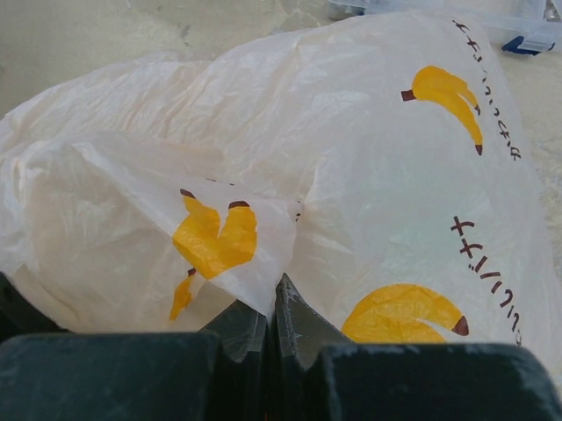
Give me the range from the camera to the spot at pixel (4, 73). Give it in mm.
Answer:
That's 308 millimetres.
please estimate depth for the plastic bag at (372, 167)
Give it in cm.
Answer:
Roughly 15.4 centimetres from the viewpoint.
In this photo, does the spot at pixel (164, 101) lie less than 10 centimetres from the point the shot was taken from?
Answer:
No.
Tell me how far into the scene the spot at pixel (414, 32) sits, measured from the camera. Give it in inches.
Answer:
Around 7.0 inches.
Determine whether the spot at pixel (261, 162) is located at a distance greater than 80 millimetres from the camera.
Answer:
Yes.
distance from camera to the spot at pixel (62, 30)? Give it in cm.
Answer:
Depth: 30.8 centimetres.
